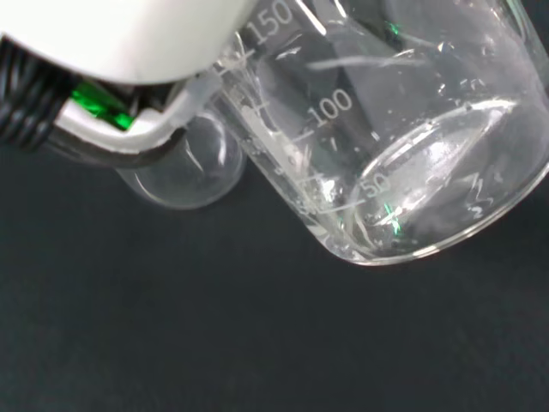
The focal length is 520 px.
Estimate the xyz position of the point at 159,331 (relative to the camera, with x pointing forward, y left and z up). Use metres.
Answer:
(0.231, 0.051, -0.055)

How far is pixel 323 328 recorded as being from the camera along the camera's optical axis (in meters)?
0.226

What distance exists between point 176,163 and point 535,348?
182mm

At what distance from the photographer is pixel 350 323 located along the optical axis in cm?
22.7

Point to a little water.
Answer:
(412, 215)

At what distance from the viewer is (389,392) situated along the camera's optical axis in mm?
214

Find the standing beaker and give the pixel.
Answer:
(185, 172)

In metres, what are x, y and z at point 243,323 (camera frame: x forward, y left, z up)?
(0.230, 0.015, -0.051)

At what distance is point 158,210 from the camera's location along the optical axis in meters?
0.255

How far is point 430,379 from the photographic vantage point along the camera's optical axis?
21.5cm

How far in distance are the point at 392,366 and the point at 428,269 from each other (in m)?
0.046

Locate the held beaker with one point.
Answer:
(386, 145)

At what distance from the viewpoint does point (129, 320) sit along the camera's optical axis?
0.234 m

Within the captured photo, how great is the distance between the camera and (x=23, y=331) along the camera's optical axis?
0.235 metres

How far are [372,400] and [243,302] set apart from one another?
0.068 m

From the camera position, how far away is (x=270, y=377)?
0.721 feet

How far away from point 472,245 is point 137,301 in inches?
6.02
